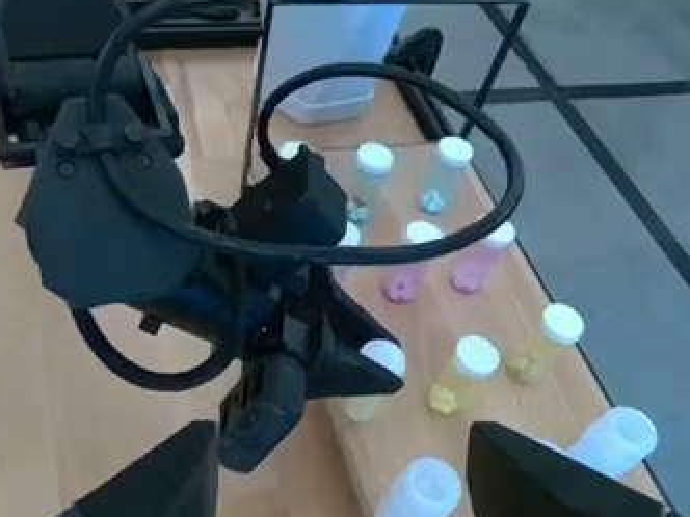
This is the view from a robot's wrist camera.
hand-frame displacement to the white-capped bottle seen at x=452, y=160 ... right 12 centimetres; up 0 centimetres; forward 43 centimetres
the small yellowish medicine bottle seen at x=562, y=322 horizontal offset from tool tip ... right 17 centimetres
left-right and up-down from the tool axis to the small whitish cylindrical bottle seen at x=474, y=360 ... right 11 centimetres; down 10 centimetres
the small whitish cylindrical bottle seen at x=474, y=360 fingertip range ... 31 centimetres
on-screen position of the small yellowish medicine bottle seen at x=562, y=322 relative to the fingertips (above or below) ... above
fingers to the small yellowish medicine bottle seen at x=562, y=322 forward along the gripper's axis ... 31 centimetres
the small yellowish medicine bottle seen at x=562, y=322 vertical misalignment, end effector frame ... down 9 centimetres
